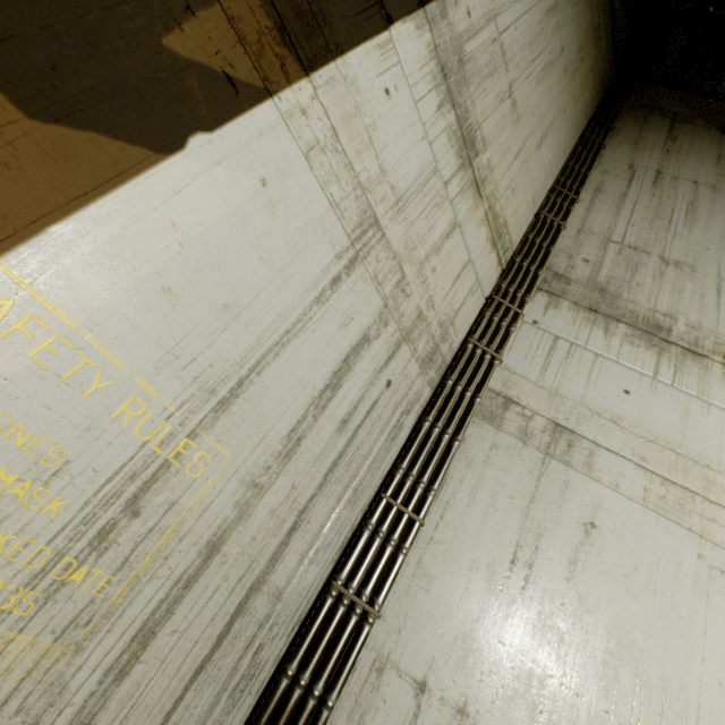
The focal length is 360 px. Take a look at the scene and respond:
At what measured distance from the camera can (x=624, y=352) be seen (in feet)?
10.1

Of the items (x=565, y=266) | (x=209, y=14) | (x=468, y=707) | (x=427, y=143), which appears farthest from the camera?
(x=565, y=266)

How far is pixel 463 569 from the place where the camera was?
7.19 feet

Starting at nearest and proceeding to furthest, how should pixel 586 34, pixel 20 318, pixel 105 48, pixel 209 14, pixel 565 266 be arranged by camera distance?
pixel 20 318
pixel 105 48
pixel 209 14
pixel 565 266
pixel 586 34

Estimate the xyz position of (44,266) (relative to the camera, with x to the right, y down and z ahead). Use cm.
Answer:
(-100, -30, 114)

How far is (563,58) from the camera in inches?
169

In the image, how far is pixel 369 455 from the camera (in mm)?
2311

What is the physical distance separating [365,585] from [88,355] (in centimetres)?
181

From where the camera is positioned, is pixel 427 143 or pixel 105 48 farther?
pixel 427 143

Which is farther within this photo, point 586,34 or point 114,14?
point 586,34

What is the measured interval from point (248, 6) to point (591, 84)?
19.0 feet

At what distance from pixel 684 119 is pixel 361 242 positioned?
6461mm

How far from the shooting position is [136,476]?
53.8 inches

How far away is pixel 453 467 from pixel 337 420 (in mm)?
975

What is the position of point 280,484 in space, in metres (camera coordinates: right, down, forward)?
(-0.42, 0.62, 1.84)

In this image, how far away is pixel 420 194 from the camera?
2.50 meters

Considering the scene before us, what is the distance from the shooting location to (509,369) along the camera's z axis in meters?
2.96

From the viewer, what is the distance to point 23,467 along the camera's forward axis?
3.74 feet

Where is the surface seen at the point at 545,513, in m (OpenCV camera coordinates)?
(1.20, 0.99, 2.38)

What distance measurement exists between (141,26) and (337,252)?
1.12 meters

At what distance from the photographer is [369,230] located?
7.12 feet

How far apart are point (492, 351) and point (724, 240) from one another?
10.7ft

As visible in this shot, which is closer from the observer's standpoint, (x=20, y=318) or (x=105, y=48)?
(x=20, y=318)
